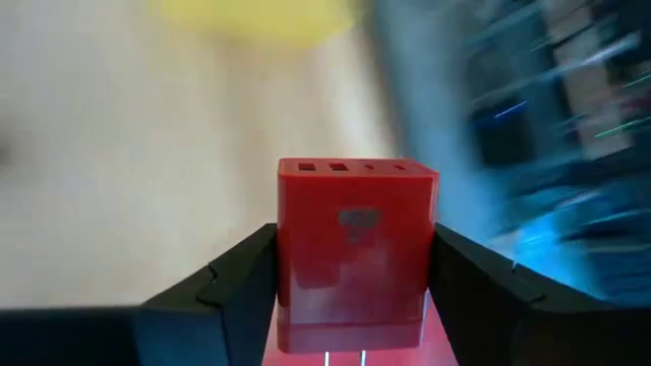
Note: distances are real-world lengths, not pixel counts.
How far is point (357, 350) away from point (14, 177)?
205mm

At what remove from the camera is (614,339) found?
4.3cm

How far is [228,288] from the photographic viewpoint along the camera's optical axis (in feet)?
0.21

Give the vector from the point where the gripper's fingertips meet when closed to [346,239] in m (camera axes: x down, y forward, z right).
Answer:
(-0.002, -0.018, -0.004)

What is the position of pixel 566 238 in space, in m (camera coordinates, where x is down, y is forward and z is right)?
(0.219, 1.251, 0.924)

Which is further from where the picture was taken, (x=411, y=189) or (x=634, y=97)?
(x=634, y=97)

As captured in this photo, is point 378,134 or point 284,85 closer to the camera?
point 284,85

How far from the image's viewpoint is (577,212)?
1257mm

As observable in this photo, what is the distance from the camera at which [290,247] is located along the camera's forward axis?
9.0 cm

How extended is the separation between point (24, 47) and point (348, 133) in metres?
0.29

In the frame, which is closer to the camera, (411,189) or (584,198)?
(411,189)

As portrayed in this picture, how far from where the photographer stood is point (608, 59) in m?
1.32

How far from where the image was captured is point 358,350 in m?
0.10

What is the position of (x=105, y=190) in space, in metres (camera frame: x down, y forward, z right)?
(0.006, 0.209, -0.139)

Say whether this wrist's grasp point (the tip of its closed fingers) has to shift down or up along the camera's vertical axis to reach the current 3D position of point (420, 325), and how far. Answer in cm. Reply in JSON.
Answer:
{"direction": "down", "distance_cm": 2.6}

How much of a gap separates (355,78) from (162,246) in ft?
1.02

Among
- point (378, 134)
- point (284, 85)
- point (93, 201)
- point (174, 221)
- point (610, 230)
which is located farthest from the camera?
point (610, 230)

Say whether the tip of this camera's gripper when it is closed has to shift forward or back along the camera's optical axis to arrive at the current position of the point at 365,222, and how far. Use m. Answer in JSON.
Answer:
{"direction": "back", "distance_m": 0.018}

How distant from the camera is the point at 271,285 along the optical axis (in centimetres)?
8.9

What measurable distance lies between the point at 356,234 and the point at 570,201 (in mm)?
1505

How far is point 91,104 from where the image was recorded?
21.4 cm

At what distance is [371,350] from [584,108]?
1.63 metres

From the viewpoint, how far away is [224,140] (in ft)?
0.91

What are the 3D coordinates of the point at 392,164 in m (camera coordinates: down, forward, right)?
(-0.005, 0.106, 0.022)

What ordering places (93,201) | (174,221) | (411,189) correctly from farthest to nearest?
1. (174,221)
2. (93,201)
3. (411,189)

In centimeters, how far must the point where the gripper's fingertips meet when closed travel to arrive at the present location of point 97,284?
17.5

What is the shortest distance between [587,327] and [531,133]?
59.26 inches
